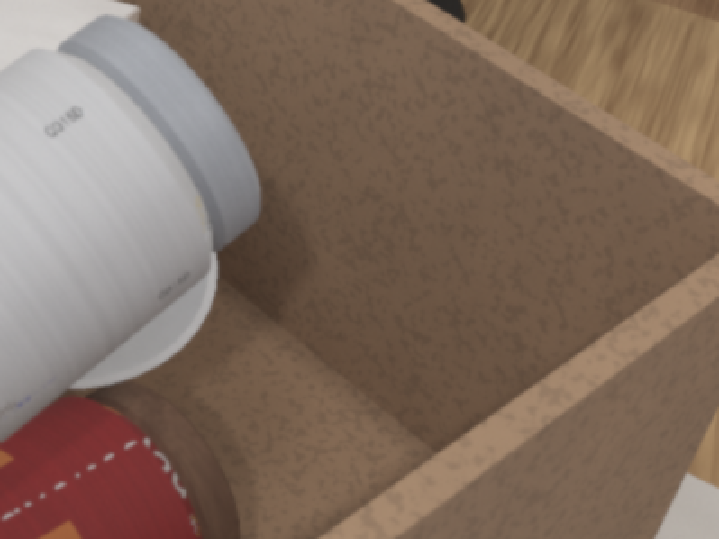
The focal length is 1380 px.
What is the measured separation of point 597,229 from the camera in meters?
0.436

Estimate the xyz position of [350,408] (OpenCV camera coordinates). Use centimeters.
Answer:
(-0.4, 5.5, 54.7)

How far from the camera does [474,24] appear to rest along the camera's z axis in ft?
2.636

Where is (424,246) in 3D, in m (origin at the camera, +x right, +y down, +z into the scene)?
(0.023, -0.008, 0.495)

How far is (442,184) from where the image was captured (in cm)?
47.7

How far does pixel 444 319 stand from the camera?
1.652ft

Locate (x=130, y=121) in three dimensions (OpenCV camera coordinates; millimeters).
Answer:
(-49, -32, 298)

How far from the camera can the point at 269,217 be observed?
0.553 meters

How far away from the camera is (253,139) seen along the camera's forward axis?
54.1cm

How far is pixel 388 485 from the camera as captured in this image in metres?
0.520

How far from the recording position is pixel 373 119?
1.602 ft

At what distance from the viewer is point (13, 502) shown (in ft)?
1.266
